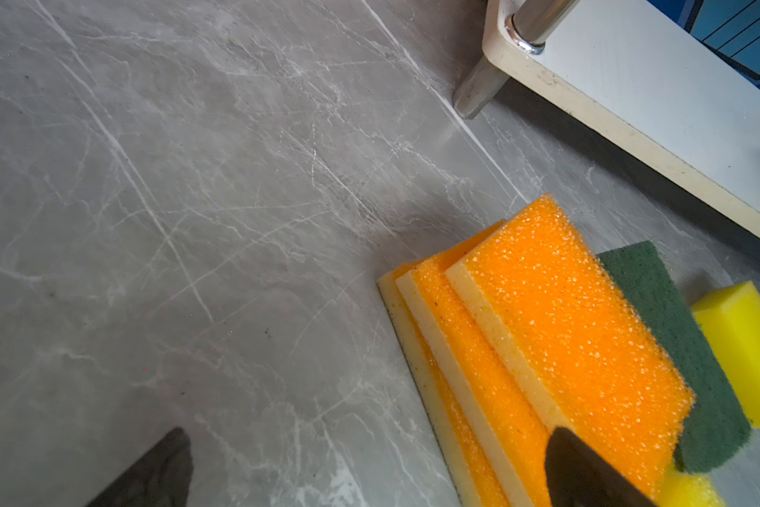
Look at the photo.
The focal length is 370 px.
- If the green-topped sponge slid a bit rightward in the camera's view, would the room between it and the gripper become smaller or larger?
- Larger
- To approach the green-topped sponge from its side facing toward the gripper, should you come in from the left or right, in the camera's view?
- Left
